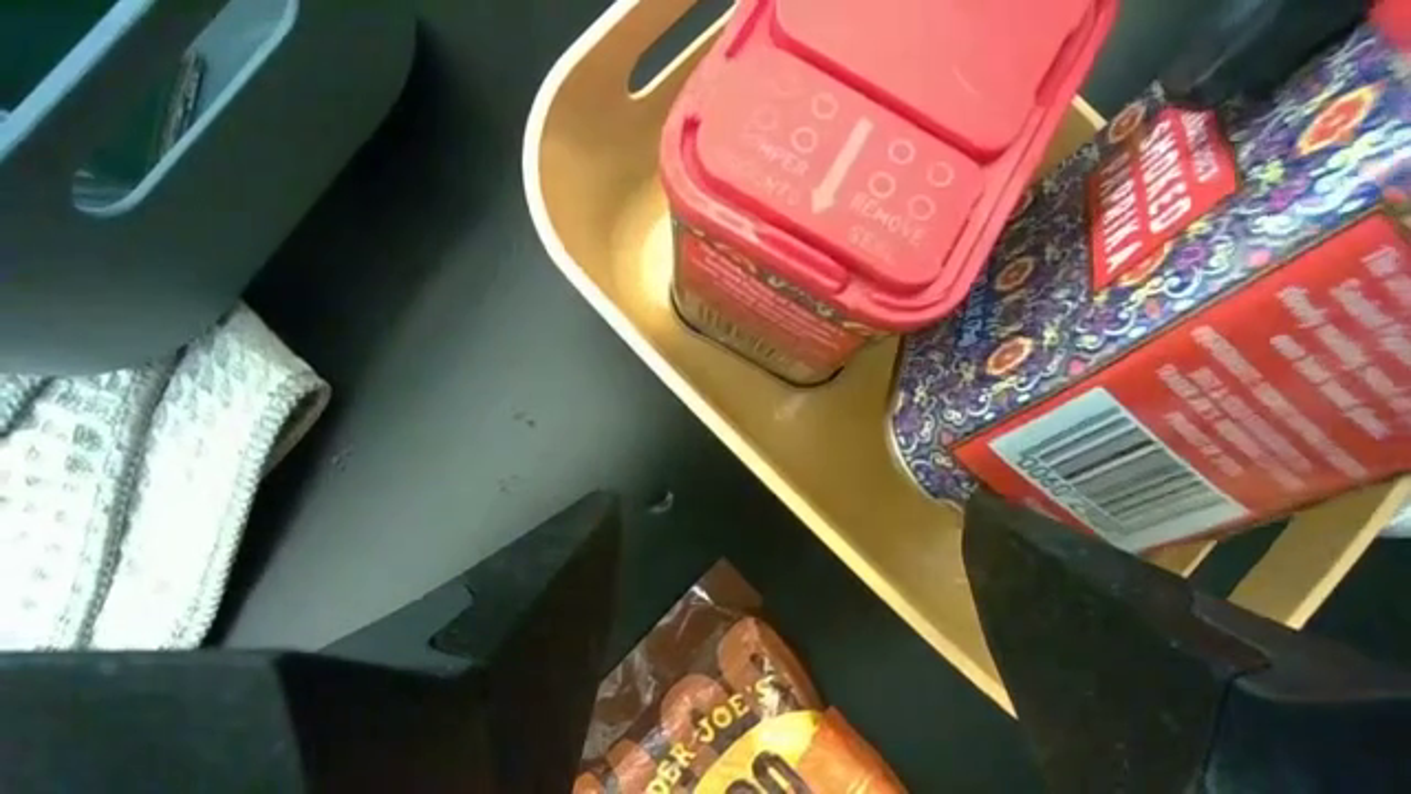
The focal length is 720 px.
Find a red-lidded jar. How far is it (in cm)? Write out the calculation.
Pixel: (869, 111)
Edge pixels: (703, 57), (1004, 219)
Span in the image = √((1004 - 703)² + (219 - 57)²) = 342 px
Physical span ≈ 4.8 cm
Distance = focal length × physical span / span in the image = 720 × 4.8 / 342 = 10.1 cm
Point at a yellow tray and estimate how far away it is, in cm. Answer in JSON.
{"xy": [805, 437], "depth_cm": 17.5}
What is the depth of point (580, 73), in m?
0.12
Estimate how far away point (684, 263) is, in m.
0.12
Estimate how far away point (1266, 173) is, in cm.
8.6
